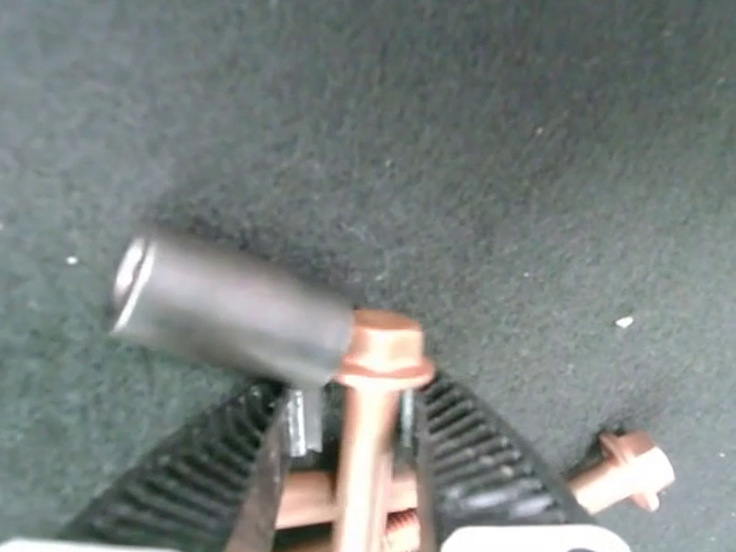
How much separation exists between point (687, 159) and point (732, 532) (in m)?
0.169

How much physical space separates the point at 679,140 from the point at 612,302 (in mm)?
40

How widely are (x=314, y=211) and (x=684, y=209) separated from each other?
87 millimetres

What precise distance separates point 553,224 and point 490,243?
0.015 m

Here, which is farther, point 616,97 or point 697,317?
point 697,317

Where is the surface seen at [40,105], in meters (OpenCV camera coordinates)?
(-0.046, -0.024, 0.086)

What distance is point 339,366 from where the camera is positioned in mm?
113

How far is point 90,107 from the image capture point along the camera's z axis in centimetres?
8.8

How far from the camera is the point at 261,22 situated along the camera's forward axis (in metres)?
0.090

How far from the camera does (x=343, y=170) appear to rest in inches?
4.20

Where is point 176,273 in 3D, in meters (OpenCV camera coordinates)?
(-0.030, 0.000, 0.097)

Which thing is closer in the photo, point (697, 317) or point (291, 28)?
point (291, 28)

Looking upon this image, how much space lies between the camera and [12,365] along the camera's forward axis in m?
0.104

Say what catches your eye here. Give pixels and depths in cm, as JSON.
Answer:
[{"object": "copper bolt", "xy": [381, 355], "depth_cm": 10.9}, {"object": "loose bolt", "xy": [627, 463], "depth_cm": 16.6}, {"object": "tabletop", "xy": [545, 144], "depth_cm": 11.9}]

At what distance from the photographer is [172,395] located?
118 mm

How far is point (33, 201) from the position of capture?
92 millimetres

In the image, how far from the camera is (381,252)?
11.8cm

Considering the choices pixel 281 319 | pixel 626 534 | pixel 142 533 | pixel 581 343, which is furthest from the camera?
pixel 626 534
